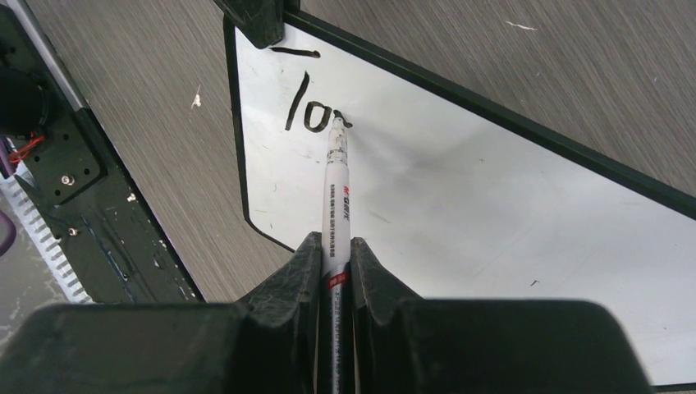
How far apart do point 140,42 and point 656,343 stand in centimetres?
46.6

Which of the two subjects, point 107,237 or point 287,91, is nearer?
point 287,91

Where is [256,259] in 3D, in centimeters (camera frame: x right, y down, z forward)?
(-8.4, 5.6, 34.0)

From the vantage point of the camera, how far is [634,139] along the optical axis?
286 millimetres

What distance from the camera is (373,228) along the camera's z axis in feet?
0.738

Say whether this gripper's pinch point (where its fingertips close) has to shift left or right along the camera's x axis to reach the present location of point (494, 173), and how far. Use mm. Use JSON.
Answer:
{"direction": "right", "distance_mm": 69}

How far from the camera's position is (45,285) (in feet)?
1.216

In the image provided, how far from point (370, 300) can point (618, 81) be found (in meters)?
0.320

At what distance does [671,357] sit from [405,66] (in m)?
0.232

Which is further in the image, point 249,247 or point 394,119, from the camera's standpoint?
point 249,247

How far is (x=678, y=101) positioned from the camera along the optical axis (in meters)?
0.280

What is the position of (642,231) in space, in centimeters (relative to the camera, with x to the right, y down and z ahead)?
(12.7, 1.3, 14.9)

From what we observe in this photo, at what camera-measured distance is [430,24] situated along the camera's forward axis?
0.302m

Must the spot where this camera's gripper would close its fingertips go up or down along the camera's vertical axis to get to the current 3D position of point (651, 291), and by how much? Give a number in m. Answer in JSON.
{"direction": "down", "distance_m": 0.027}

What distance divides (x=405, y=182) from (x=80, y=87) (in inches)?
14.03

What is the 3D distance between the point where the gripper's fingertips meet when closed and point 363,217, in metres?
0.073

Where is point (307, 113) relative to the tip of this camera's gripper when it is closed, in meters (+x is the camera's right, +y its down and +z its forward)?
(-0.015, -0.061, 0.026)

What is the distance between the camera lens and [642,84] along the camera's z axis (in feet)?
0.926

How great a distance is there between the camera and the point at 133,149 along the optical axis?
0.350m

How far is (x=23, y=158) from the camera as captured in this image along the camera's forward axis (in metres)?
0.355

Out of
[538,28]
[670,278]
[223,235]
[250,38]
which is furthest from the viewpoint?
[223,235]

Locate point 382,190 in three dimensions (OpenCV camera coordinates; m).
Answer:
(0.021, -0.006, 0.195)

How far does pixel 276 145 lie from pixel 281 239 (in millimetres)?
115

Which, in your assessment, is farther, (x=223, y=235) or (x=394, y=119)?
(x=223, y=235)

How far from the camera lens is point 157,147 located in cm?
34.6

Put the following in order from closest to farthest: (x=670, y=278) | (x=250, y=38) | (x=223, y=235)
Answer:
1. (x=250, y=38)
2. (x=670, y=278)
3. (x=223, y=235)

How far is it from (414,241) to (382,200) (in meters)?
0.036
